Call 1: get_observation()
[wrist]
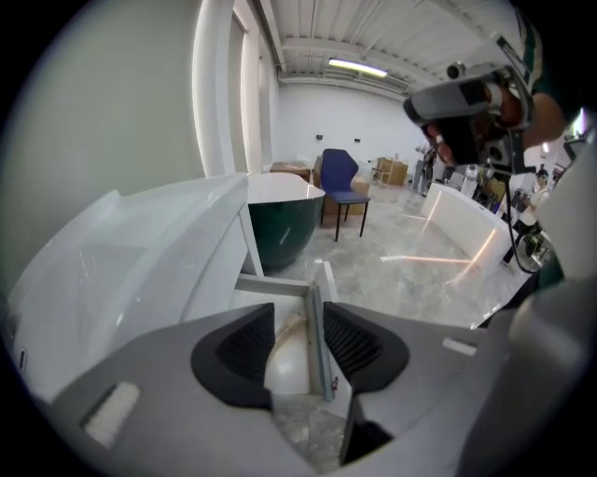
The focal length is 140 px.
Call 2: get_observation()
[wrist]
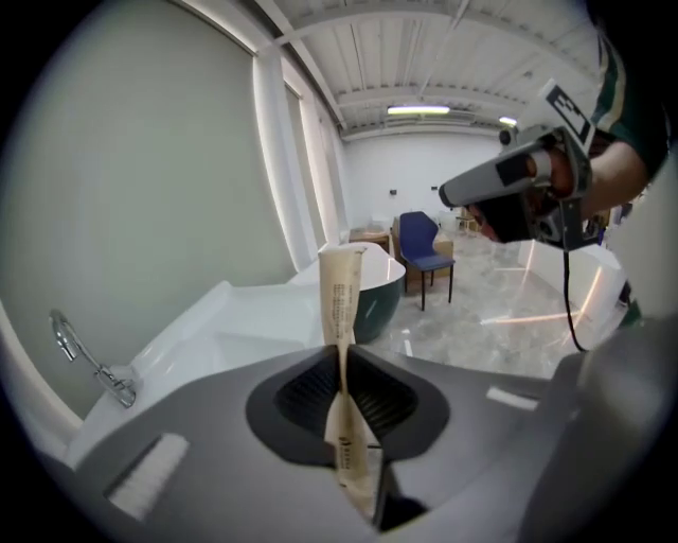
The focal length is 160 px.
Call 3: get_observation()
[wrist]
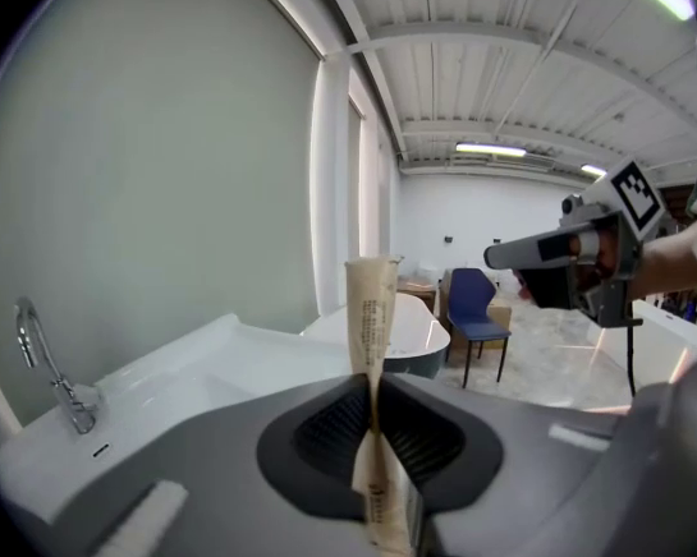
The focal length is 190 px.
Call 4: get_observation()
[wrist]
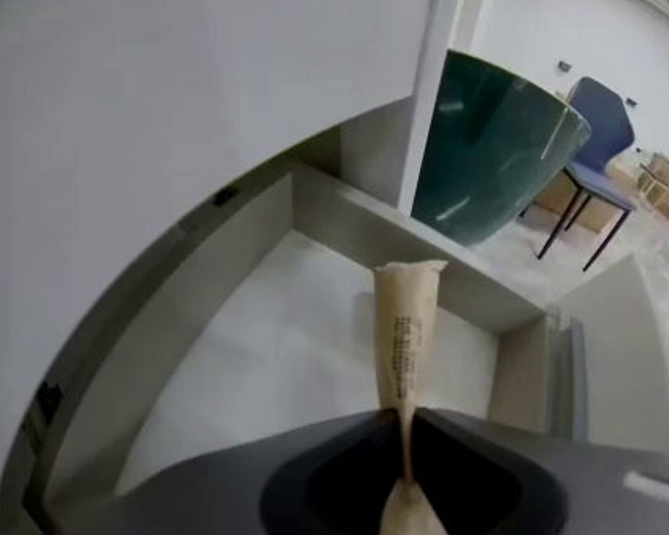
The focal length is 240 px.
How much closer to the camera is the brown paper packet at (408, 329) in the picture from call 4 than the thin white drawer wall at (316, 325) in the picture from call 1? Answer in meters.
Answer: 0.167 metres
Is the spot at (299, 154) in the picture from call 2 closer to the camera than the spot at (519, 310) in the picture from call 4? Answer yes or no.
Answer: no
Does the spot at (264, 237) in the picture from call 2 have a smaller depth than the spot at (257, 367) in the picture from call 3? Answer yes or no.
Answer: no
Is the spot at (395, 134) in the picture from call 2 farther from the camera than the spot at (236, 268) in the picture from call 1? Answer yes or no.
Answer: yes
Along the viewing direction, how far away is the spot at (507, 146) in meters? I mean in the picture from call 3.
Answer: 2.007 metres
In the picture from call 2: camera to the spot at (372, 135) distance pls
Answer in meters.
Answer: 3.027 metres
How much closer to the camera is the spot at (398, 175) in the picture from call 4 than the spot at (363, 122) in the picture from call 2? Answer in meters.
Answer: 2.806 metres
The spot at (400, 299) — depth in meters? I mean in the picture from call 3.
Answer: 1.621 metres
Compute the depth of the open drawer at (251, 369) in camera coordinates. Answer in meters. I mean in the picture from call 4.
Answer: 0.167 metres
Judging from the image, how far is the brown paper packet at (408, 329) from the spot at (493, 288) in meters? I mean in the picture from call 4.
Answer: 0.106 metres
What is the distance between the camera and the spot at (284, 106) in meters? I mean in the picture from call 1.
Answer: 2.735 metres
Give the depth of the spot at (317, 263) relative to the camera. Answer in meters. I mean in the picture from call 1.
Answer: 1.132 metres
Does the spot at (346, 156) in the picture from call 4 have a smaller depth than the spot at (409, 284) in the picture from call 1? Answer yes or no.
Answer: yes
